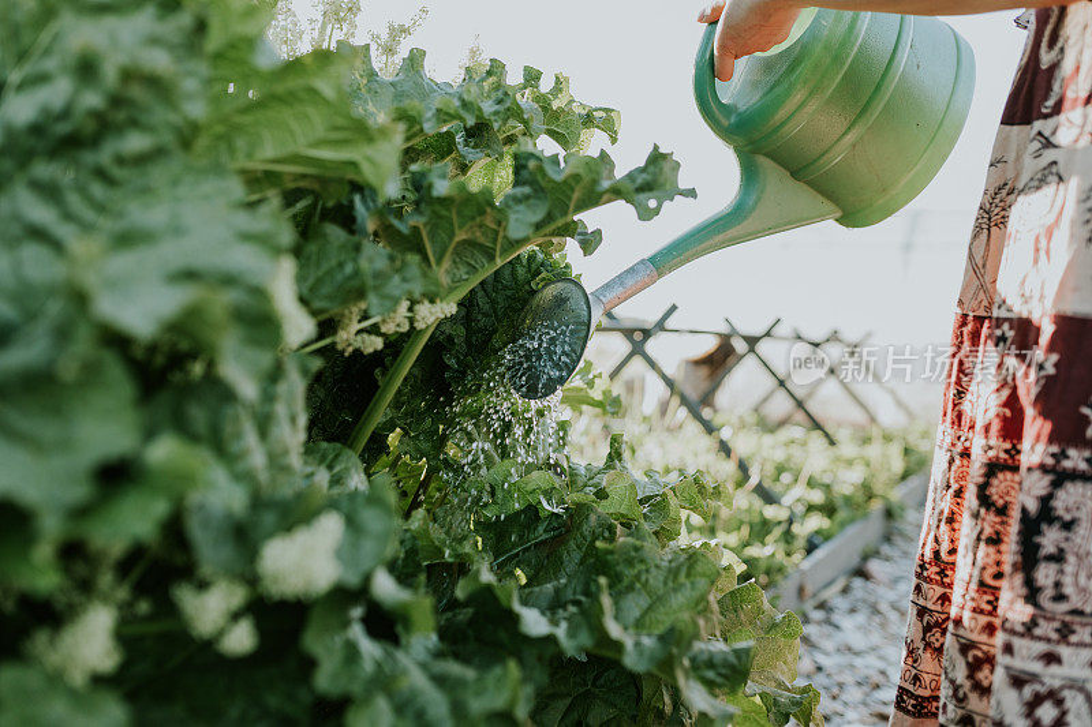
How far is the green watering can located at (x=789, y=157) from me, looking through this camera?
approximately 129.1 centimeters
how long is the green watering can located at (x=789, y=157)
approximately 66.4 centimeters
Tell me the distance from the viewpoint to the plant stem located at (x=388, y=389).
approximately 108.8 centimeters
